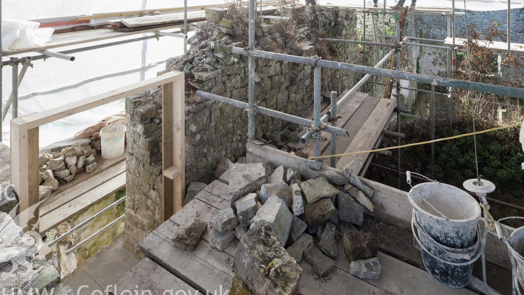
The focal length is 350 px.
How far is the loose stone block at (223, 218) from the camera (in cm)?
234.4
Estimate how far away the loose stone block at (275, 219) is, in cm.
221.3
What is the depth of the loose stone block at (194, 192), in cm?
381.8
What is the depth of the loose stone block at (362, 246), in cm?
214.5
